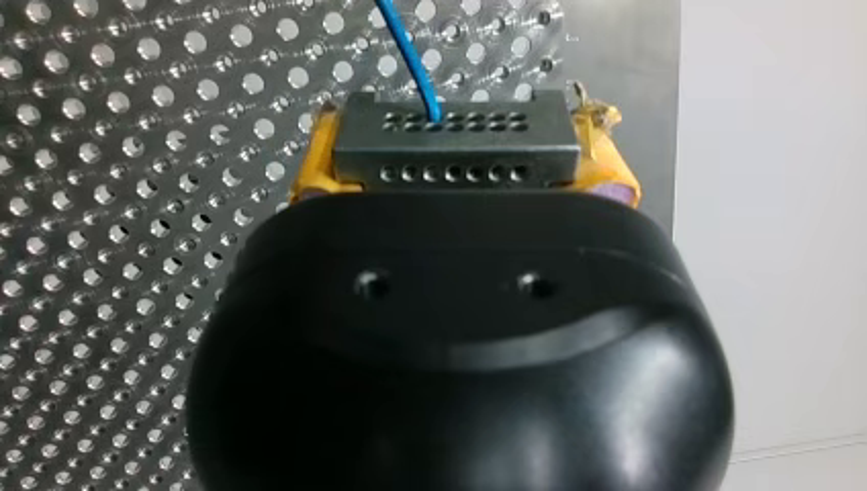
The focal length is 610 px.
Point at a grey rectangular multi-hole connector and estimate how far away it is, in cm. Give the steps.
Position in the image: (497, 144)
Opposite edges: (336, 141), (575, 138)
Size in the image = √((575 − 336)² + (141 − 138)²) = 239 px
Actual size ≈ 4.9 cm
Depth = focal length × actual size / size in the image = 610 × 4.9 / 239 = 12.5 cm
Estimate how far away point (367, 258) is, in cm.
7.8
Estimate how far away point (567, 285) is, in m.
0.072
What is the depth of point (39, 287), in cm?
30.7
